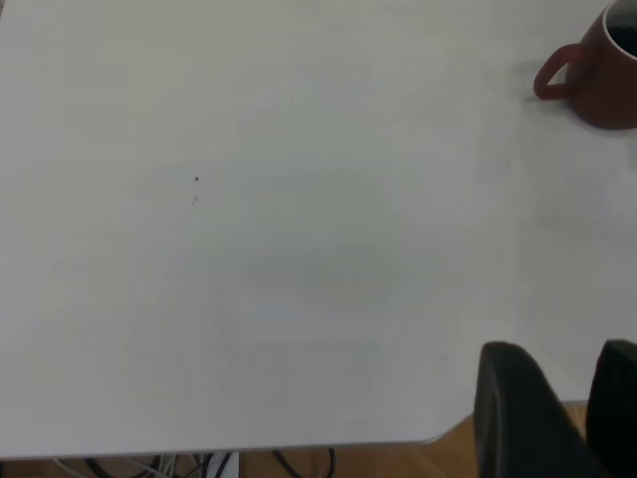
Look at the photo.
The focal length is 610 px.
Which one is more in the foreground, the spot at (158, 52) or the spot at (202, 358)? The spot at (202, 358) is nearer the lens.
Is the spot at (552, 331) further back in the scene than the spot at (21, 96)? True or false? false
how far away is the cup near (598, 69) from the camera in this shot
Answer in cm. Approximately 51.1 cm.
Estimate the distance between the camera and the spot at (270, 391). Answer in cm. About 46.4 cm.
